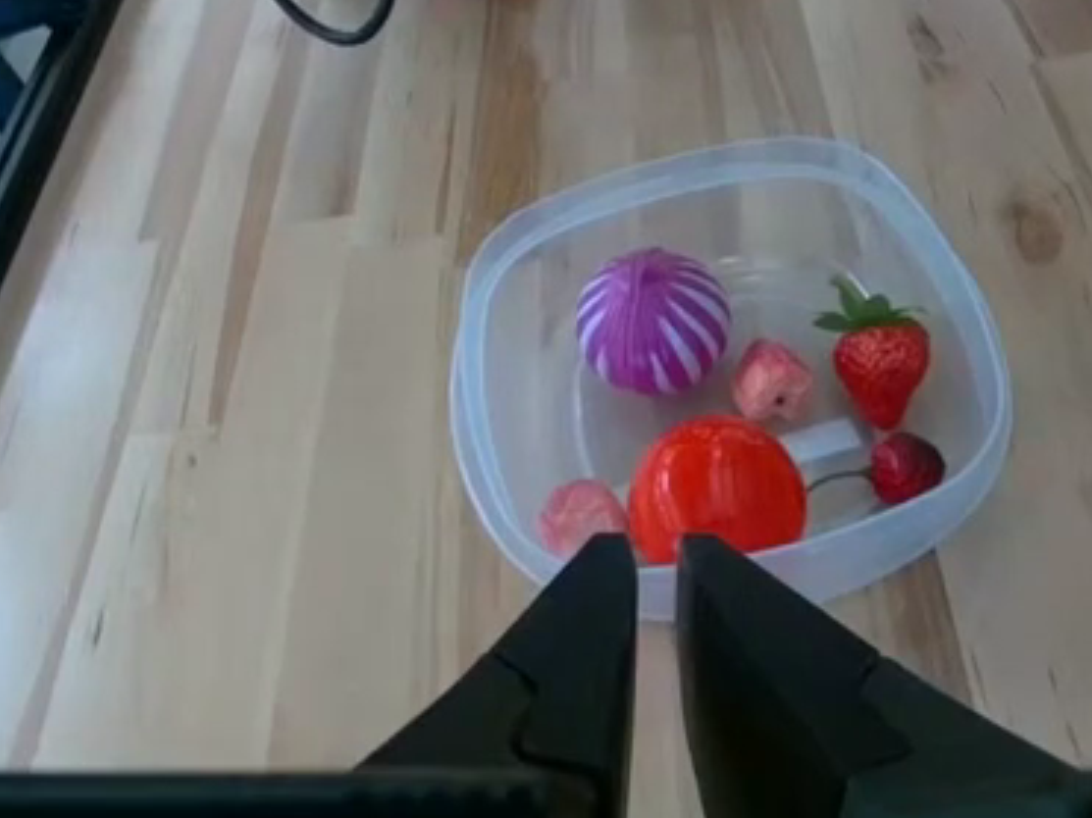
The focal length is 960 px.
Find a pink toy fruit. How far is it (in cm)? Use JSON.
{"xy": [769, 375], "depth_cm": 33.0}
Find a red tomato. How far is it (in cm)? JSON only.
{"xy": [716, 484], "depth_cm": 29.1}
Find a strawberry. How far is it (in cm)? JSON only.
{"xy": [881, 354], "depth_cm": 32.0}
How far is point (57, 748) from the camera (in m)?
0.33
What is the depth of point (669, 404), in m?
0.36
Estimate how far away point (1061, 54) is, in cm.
42.3
